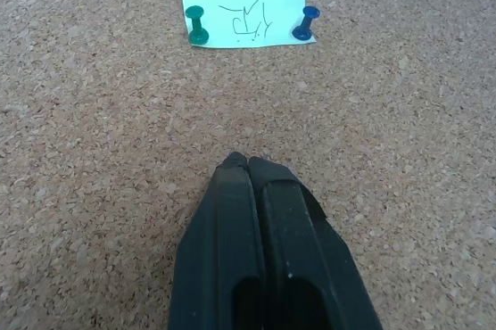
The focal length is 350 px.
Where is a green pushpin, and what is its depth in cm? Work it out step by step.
Location: (197, 36)
Endpoints: (194, 5), (199, 44)
Apparent size = sqrt((199 - 194)**2 + (44 - 5)**2) = 39 px
Physical size ~ 1.4 cm
Depth = focal length * physical size / apparent size = 350 * 1.4 / 39 = 12.6 cm
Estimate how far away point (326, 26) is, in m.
0.149
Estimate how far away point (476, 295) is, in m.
0.096
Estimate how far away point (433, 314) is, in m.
0.092
